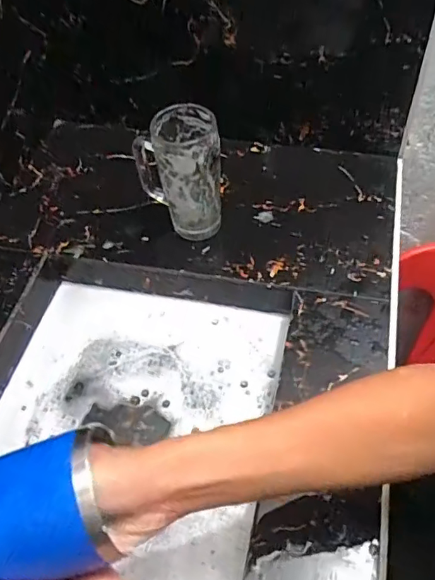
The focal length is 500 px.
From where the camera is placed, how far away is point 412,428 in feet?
1.124

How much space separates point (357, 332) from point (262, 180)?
301 mm

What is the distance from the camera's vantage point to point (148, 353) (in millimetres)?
657

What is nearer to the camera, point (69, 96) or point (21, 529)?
point (21, 529)

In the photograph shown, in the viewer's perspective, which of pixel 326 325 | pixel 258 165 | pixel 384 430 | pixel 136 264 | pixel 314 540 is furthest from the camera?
pixel 258 165

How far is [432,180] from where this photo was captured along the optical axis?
778mm

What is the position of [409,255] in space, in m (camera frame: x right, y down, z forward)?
(0.327, -0.059, 0.853)

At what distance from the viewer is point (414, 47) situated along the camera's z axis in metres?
0.624

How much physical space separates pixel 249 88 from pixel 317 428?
0.548m

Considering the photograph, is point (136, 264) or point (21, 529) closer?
point (21, 529)

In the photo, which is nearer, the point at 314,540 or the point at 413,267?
the point at 314,540

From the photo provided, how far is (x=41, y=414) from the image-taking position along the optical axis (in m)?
0.616

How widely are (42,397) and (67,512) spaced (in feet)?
1.119

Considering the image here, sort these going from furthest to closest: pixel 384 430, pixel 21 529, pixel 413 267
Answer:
pixel 413 267
pixel 384 430
pixel 21 529

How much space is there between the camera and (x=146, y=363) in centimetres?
64.9

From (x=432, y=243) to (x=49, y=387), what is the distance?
64.7 cm

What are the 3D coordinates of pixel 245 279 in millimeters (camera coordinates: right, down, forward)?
(36, -13, 643)

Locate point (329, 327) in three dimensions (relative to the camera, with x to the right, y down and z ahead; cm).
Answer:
(13.2, 4.5, 58.9)

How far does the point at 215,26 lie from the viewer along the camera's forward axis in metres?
0.669

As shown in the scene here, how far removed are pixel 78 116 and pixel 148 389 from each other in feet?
1.594

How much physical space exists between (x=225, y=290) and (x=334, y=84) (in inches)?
12.70

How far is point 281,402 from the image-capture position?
1.747 feet

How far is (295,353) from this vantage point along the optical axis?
571mm
